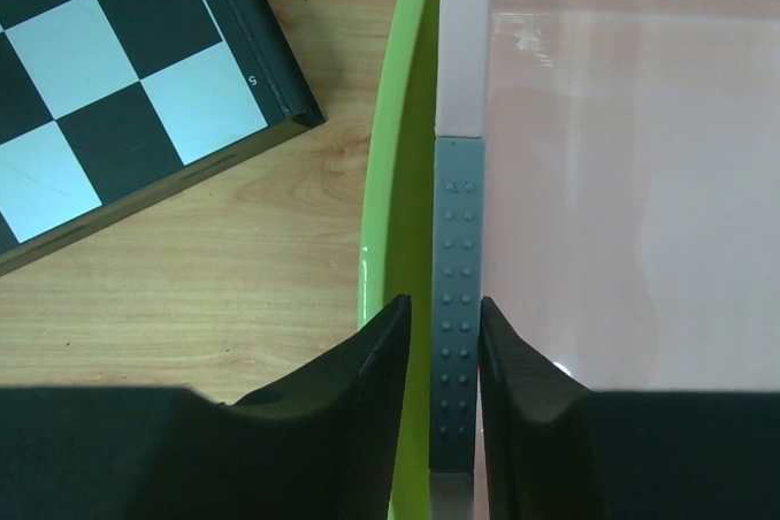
the grey dotted strip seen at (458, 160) lateral offset from the gripper axis:
right 0.5cm
required lateral move for the basket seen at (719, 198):
right
forward end effector travel left to the basket:
6.1cm
